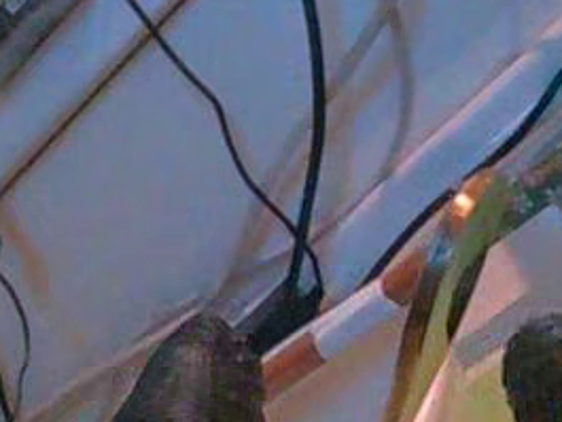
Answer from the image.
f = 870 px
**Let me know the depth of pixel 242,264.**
About 54.3 cm.

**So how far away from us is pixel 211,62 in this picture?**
About 51.0 cm.

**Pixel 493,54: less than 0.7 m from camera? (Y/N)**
Y.

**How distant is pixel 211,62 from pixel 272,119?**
About 4.8 cm.

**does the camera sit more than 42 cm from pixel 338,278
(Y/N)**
Y.

